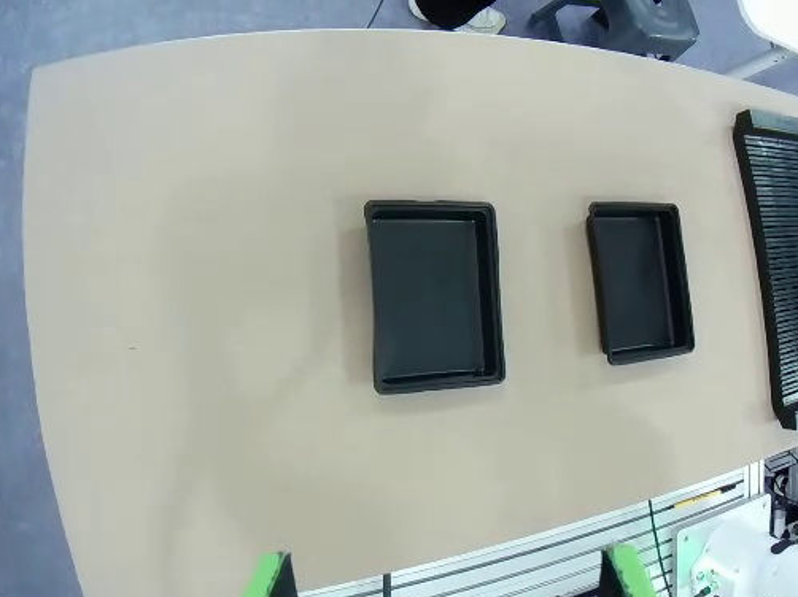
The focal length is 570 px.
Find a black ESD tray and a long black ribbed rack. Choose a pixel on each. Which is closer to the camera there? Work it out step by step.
Black ESD tray: at (434, 254), depth ≈ 58.7 cm
Long black ribbed rack: at (784, 207), depth ≈ 73.9 cm
Comparison: 58.7 < 73.9
Closer: black ESD tray
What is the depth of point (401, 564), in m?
0.60
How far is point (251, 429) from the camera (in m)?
0.54
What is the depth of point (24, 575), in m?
1.16
